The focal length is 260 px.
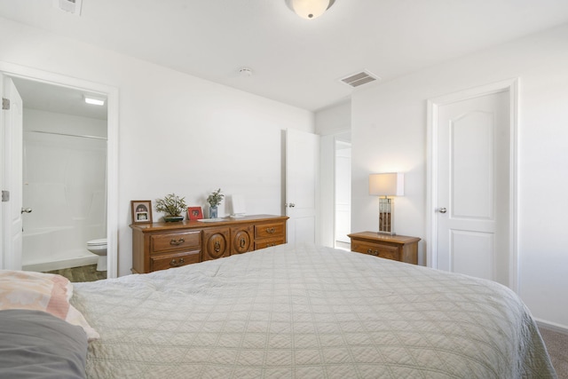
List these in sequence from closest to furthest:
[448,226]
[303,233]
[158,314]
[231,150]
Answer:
[158,314] → [448,226] → [231,150] → [303,233]

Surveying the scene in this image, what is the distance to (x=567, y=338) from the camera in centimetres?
212

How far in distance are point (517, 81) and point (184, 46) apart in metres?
3.15

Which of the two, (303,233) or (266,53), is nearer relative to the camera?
(266,53)

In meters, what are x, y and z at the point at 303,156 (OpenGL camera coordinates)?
(0.31, 0.53, -4.29)

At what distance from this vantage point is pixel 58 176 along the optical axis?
4336mm

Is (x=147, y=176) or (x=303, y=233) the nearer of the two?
(x=147, y=176)

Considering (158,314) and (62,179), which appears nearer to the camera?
(158,314)

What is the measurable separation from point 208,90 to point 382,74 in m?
2.14

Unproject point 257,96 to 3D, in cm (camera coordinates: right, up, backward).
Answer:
(-38, 137, -387)

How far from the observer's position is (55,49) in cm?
238

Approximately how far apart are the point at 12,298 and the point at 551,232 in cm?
343

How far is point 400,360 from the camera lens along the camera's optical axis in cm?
72

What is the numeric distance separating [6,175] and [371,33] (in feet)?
11.1

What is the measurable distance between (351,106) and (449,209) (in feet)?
6.82

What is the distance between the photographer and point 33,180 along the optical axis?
414 centimetres

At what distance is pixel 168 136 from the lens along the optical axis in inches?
119

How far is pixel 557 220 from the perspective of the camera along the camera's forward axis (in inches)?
88.4

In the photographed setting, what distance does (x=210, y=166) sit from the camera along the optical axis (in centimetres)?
338

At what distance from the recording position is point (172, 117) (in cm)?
305

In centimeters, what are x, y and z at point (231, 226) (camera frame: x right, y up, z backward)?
(-59, -42, -295)

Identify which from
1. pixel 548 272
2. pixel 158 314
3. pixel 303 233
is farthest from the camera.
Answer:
pixel 303 233

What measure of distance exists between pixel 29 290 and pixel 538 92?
3.60m
